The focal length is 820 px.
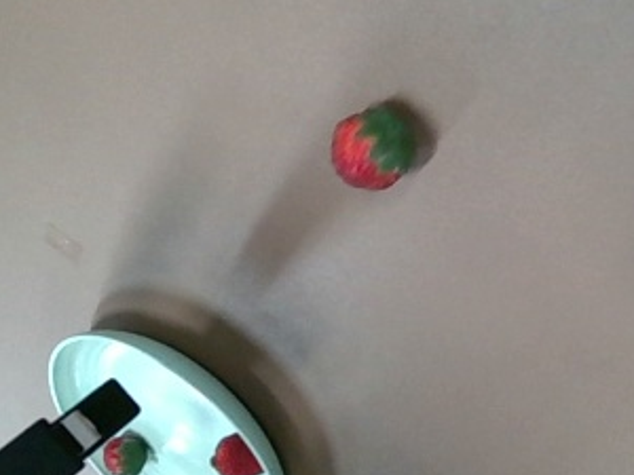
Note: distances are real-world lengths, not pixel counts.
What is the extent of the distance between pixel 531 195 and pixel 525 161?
0.57 inches

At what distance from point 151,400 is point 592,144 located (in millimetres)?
358

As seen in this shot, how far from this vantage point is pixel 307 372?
0.451 m

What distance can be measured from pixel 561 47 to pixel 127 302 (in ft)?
1.069

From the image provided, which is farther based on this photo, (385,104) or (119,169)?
(119,169)

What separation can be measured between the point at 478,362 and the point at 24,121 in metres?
0.285

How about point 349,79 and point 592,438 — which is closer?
point 349,79

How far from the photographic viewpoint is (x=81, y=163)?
468 mm

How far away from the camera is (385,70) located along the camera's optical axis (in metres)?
0.325

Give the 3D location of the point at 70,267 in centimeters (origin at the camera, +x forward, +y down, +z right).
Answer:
(53.0, 2.0, -15.5)

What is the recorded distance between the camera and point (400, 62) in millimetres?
319

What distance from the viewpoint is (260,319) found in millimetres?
450

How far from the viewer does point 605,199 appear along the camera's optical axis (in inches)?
11.75

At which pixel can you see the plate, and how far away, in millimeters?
[170,446], 565 millimeters

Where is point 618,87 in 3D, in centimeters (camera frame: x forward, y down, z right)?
(27.6, -5.1, 10.2)

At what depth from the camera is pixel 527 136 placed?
30.5 cm

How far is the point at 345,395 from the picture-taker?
44.5cm

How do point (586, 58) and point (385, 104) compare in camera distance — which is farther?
point (385, 104)
